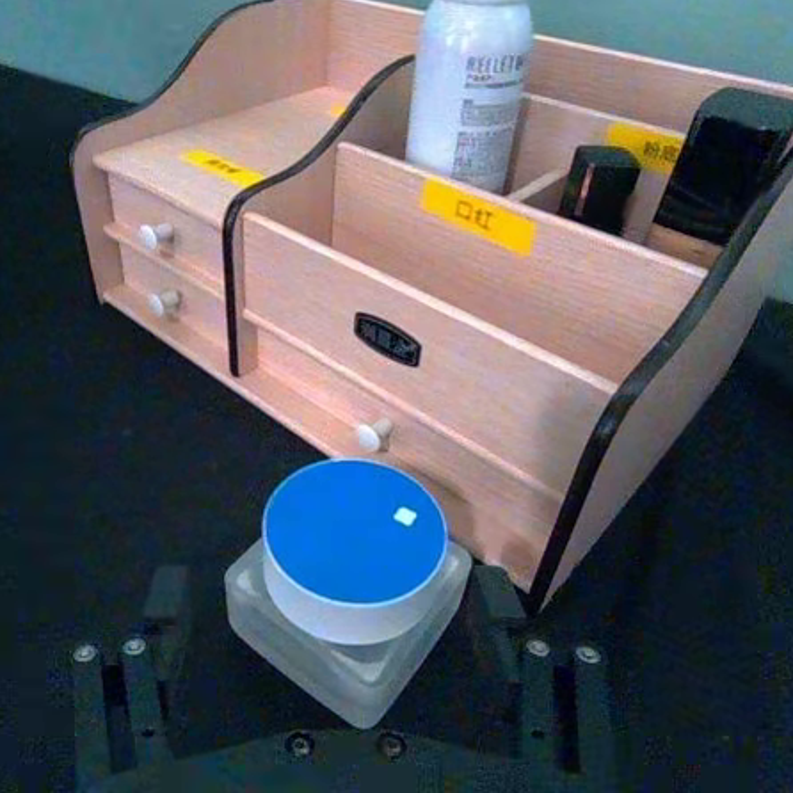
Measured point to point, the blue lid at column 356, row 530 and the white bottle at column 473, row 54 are 180 mm apart.
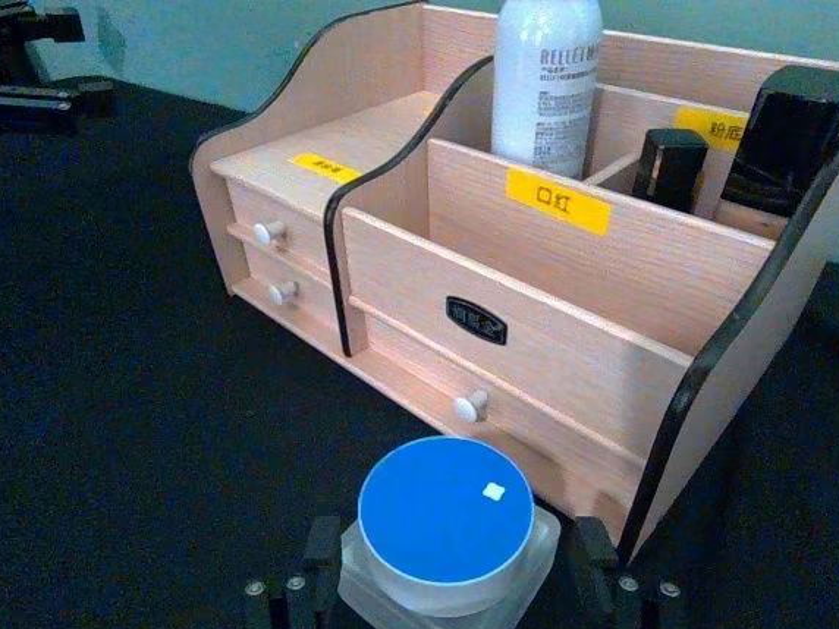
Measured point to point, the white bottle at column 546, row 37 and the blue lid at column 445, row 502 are 181 mm apart.
